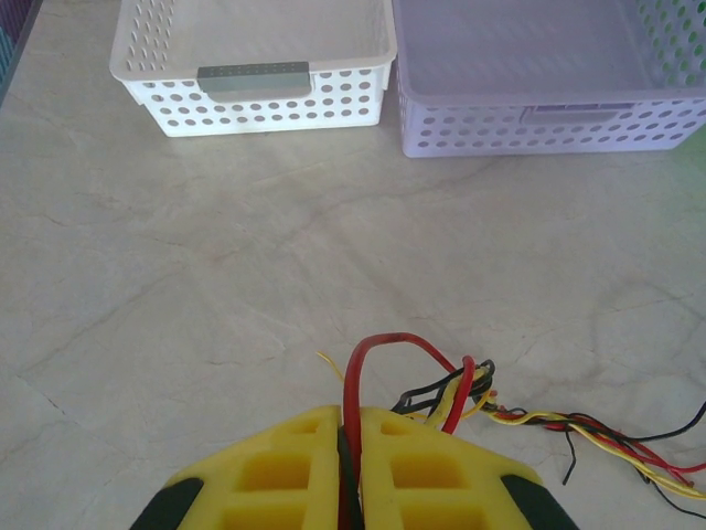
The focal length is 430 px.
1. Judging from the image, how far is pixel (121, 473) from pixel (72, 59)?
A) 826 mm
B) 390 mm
B
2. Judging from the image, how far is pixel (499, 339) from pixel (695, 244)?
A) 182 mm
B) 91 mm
A
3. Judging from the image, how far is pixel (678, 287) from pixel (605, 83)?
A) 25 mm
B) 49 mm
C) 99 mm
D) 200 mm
D
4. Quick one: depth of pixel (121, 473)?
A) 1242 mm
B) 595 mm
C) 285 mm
C
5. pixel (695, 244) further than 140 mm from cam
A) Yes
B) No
A
